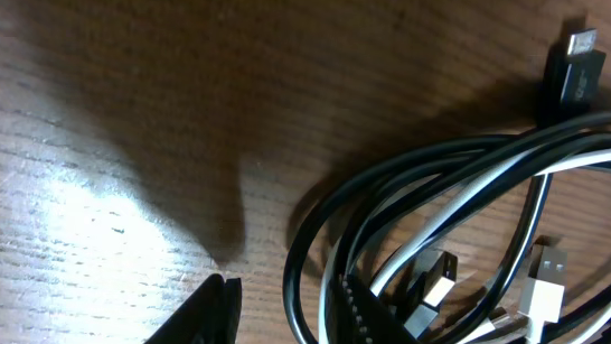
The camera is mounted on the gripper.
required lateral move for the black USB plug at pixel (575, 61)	right
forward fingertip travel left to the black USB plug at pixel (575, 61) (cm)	2.3
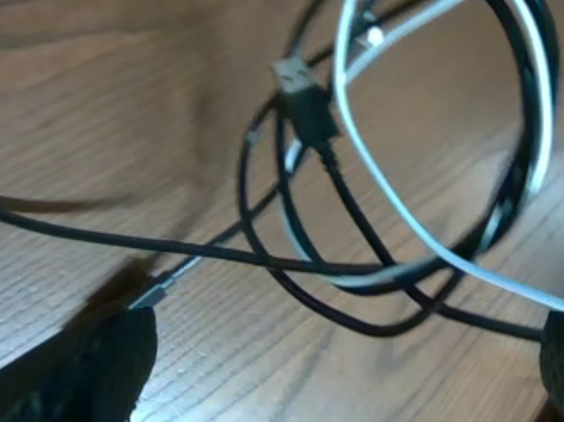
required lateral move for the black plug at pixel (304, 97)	left
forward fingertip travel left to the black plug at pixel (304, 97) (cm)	11.2
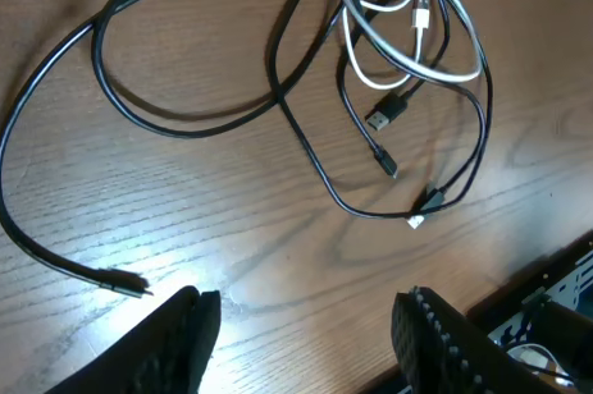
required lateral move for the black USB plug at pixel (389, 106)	right
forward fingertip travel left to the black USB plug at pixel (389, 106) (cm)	24.3
